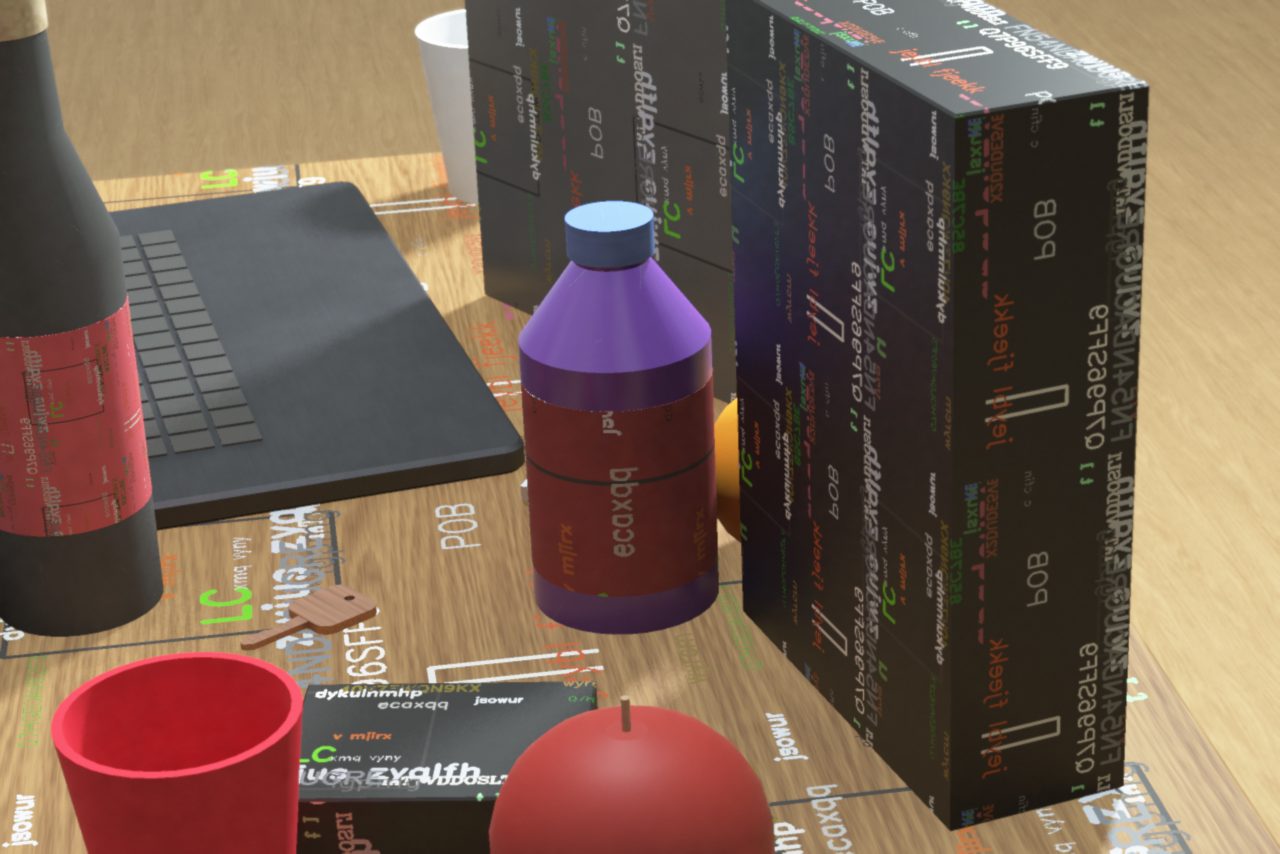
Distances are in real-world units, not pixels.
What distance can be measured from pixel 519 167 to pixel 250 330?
138 mm

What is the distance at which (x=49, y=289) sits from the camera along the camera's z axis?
925 mm

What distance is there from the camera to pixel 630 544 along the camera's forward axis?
94.8 centimetres

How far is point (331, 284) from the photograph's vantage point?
1.254m

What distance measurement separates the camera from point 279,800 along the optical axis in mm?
758

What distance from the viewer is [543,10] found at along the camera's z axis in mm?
1165

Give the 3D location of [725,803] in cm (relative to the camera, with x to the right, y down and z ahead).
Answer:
(2.3, 10.2, 74.5)

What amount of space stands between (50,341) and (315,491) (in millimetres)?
161

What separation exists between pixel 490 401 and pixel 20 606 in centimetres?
22.9

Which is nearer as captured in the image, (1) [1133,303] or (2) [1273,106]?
(1) [1133,303]

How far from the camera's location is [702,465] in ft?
3.128

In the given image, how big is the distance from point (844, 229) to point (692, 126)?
28.8cm

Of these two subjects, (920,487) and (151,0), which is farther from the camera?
(151,0)

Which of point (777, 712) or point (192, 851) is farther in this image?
point (777, 712)

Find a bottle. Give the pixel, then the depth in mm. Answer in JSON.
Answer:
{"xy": [619, 435], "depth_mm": 931}

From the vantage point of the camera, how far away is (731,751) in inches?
30.07

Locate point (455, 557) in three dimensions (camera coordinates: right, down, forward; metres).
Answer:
(-0.069, 0.049, 1.022)

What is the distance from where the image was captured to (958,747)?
32.53 inches

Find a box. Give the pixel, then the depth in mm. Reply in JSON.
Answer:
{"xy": [417, 761], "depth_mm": 834}
